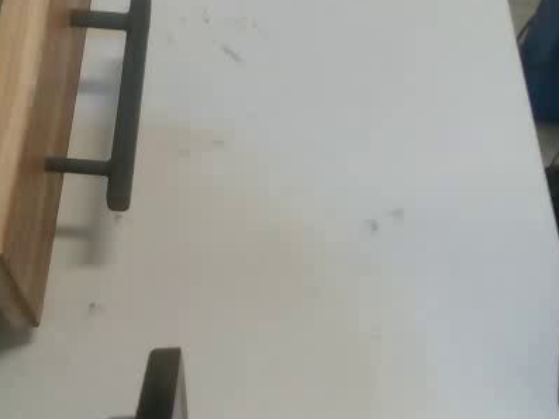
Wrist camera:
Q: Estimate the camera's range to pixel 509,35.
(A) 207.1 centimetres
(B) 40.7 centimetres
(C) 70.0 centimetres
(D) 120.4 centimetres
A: C
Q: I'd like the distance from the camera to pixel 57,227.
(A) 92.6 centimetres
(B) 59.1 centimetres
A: B
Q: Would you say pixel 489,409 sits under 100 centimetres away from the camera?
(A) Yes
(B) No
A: A
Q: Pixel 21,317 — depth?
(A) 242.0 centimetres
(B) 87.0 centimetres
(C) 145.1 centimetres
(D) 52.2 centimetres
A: D
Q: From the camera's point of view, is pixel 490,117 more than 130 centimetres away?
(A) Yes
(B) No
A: B
